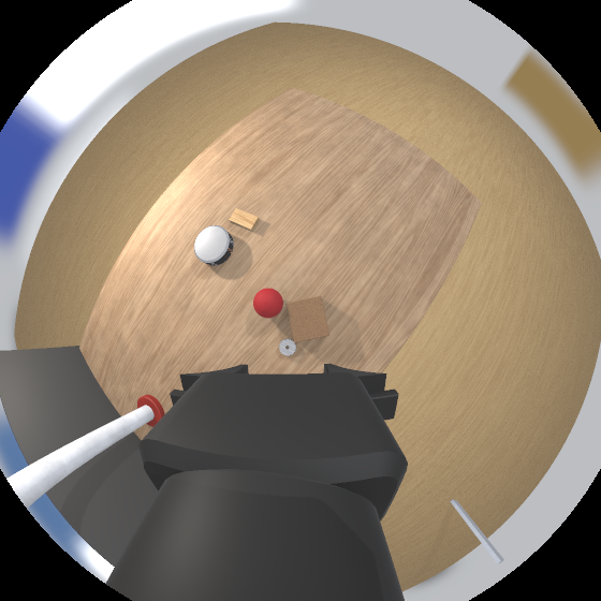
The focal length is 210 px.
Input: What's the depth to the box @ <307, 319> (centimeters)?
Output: 38.5
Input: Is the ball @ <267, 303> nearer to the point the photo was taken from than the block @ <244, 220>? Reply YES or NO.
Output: YES.
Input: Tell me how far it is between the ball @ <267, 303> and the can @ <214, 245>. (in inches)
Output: 6.8
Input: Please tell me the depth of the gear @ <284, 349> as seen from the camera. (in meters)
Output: 0.409
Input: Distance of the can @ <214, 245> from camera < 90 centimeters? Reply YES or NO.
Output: YES.
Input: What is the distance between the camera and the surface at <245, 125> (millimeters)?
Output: 474
